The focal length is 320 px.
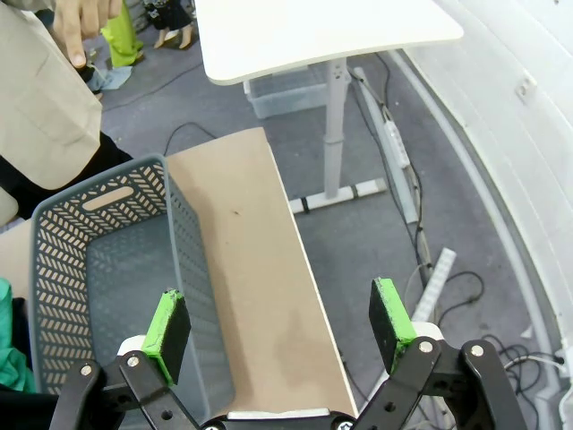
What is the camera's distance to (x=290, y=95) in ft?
5.082

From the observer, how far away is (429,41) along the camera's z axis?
582mm

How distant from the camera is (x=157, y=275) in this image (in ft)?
1.404

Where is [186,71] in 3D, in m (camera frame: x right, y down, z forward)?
(-0.652, -0.982, 1.912)

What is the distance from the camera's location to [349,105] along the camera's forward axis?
165.2 cm

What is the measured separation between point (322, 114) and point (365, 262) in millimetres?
817

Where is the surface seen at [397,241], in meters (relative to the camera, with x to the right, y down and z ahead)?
(0.477, 0.085, 1.340)

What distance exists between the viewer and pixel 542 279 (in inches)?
42.64

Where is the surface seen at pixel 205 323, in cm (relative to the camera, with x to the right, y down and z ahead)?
(-8.7, 10.9, 33.1)

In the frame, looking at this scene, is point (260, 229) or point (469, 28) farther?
point (469, 28)

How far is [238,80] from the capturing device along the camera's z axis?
58.2cm

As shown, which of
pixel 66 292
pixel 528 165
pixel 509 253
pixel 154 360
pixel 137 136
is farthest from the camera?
pixel 137 136

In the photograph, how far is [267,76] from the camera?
165.4cm

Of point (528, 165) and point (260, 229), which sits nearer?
point (260, 229)

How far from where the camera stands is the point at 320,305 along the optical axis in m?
0.390

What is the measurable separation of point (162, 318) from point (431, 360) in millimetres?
92

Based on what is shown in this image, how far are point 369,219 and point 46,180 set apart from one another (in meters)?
1.211

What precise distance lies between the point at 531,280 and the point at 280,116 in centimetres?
148.6

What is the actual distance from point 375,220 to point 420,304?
0.407m

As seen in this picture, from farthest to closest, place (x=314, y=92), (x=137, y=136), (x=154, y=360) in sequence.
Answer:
(x=137, y=136) > (x=314, y=92) > (x=154, y=360)

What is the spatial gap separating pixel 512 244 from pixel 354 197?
778 mm

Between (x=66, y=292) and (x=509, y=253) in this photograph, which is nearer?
(x=66, y=292)

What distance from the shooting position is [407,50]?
1.676 m
